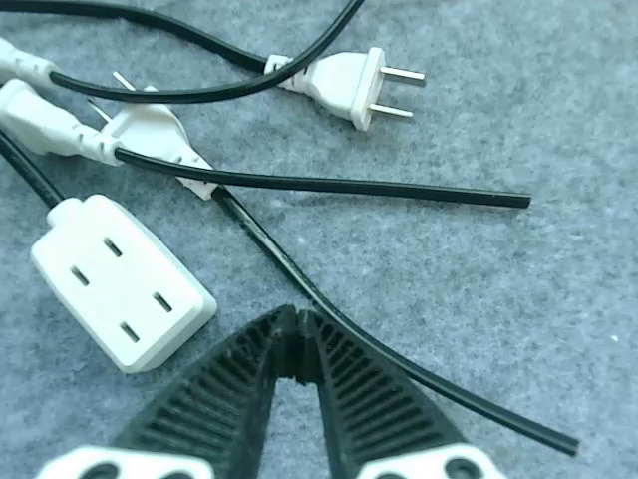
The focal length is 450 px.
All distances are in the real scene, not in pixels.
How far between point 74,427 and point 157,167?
0.08 metres

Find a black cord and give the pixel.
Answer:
[431, 380]

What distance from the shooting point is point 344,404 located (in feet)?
0.30

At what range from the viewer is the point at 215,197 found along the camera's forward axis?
0.14 metres

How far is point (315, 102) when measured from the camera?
0.15 meters

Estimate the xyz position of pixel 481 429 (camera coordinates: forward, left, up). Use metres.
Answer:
(0.130, -0.043, -0.054)

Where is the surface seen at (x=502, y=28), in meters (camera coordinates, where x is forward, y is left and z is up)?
(0.148, -0.056, 0.069)

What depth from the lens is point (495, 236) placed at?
13.8 centimetres

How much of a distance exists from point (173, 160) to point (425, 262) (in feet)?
0.27

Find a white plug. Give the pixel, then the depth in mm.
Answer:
(344, 85), 135 mm

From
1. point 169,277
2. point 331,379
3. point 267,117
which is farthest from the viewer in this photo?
point 267,117

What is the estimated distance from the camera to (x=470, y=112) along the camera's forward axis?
5.70 inches

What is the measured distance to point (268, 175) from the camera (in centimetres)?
14.4

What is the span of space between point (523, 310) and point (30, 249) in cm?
15.4

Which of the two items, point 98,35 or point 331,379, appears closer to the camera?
point 331,379

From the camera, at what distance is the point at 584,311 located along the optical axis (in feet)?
0.44

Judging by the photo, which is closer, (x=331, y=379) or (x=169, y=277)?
(x=331, y=379)

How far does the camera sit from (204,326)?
13.7cm

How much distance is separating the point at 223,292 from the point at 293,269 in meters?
0.02

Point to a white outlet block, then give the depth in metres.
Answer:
(120, 285), 0.125 metres
